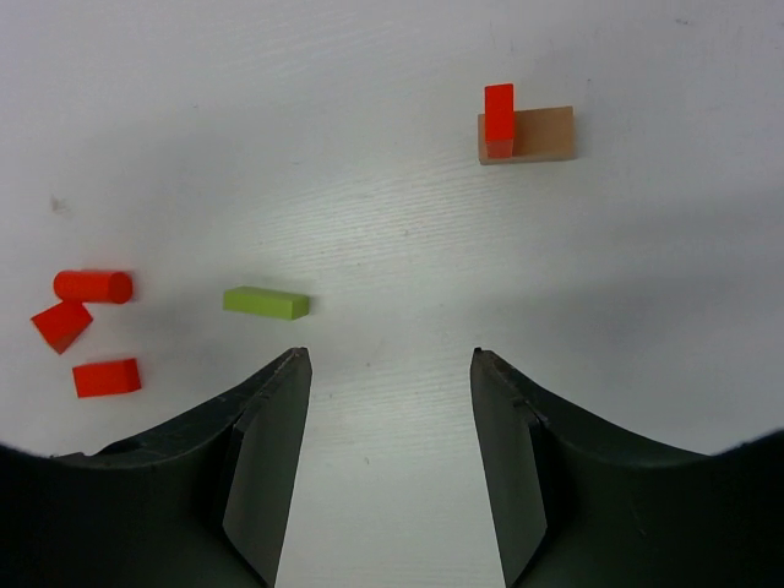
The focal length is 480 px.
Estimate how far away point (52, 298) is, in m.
0.38
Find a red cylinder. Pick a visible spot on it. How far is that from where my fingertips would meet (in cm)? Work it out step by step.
Where the fingertips would meet: at (387, 359), depth ≈ 14.9 cm
Red cylinder: at (80, 287), depth ≈ 34.5 cm
Forward = object depth - fingertip depth = 34.5 - 14.9 = 19.6 cm
Right of the fingertips ≈ -22.2 cm
Down from the fingertips ≈ -2.4 cm
Distance = √(forward² + right² + down²) = √(19.6² + (-22.2)² + (-2.4)²) = 29.7 cm
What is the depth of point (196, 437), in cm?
8.0
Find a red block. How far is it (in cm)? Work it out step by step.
Location: (61, 324)
Opposite edges: (49, 309), (77, 336)
Size in pixels = √((77 - 49)² + (336 - 309)²) = 39 px
Real size ≈ 2.9 cm
Distance = focal length · real size / size in pixels = 480 · 2.9 / 39 = 35.7 cm
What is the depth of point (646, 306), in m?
0.27
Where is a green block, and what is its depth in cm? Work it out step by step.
Location: (246, 299)
Opposite edges: (224, 296), (308, 309)
Size in pixels = √((308 - 224)² + (309 - 296)²) = 85 px
Real size ≈ 5.5 cm
Distance = focal length · real size / size in pixels = 480 · 5.5 / 85 = 31.1 cm
